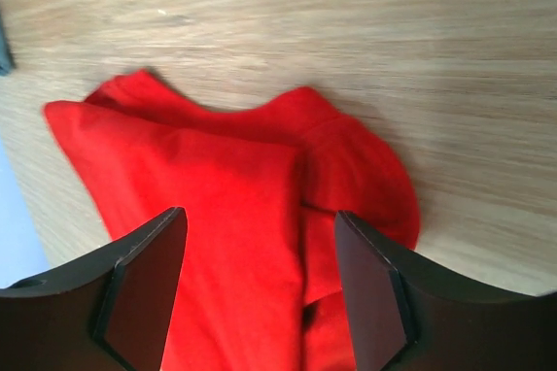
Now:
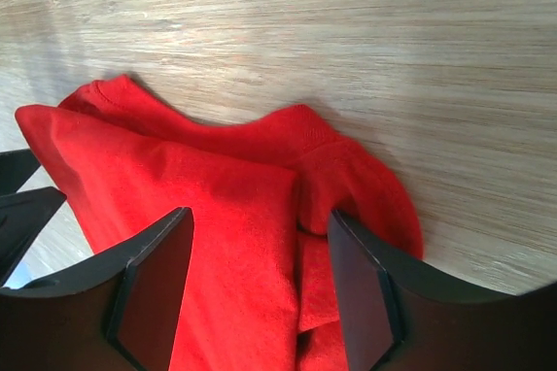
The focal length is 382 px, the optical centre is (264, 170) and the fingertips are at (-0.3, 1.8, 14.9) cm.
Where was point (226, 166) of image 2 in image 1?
[235, 148]
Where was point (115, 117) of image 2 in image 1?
[133, 109]
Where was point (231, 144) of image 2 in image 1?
[240, 127]
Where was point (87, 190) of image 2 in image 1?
[106, 177]
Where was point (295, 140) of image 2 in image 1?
[299, 120]
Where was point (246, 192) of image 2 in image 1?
[252, 171]
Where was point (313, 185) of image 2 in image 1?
[316, 161]
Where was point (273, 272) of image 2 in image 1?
[279, 247]
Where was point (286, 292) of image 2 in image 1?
[291, 266]
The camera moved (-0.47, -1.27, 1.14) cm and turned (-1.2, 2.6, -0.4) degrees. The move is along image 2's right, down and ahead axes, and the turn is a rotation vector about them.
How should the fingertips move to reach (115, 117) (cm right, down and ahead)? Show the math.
Same point in image 1: (133, 109)
Lens distortion: small
With the camera's turn undone = (133, 109) rotated by (1.2, -2.6, 0.4) degrees = (113, 99)
Shift in y = 99 - 117 = -18 px
Pixels from centre = 99 - 170 = -71 px
Depth = (focal length × move down - pixels from centre × move ahead) / shift = (382 × (-1.27) - (-71) × 1.14) / (-18) = (-485.14 - (-80.94)) / (-18) = -404.2 / (-18) = 22.5 cm
Right of the camera = (x - centre x) × depth / focal length = (115 - 264) × 22.5 / 382 = -8.8 cm
Down from the camera = (y - centre y) × depth / focal length = (117 - 170) × 22.5 / 382 = -3.1 cm
Offset = (right, down, depth) - fingertips = (-8.8, -3.1, 22.5) - (-0.3, 1.8, 14.9) = (-8.5, -4.9, 7.6) cm
If I closed now, would that point be between the fingertips? no
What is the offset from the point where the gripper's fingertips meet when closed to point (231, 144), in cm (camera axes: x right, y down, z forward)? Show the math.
Same point in image 1: (240, 127)
Lens distortion: small
With the camera's turn undone = (240, 127) rotated by (1.2, -2.6, 0.4) degrees = (223, 118)
Shift in y = 118 - 144 = -26 px
Pixels from centre = 118 - 170 = -52 px
Depth = (focal length × move down - pixels from centre × move ahead) / shift = (382 × (-1.27) - (-52) × 1.14) / (-26) = (-485.14 - (-59.28)) / (-26) = -425.86 / (-26) = 16.4 cm
Right of the camera = (x - centre x) × depth / focal length = (231 - 264) × 16.4 / 382 = -1.4 cm
Down from the camera = (y - centre y) × depth / focal length = (144 - 170) × 16.4 / 382 = -1.1 cm
Offset = (right, down, depth) - fingertips = (-1.4, -1.1, 16.4) - (-0.3, 1.8, 14.9) = (-1.1, -2.9, 1.5) cm
If I closed now, would that point be between the fingertips? no
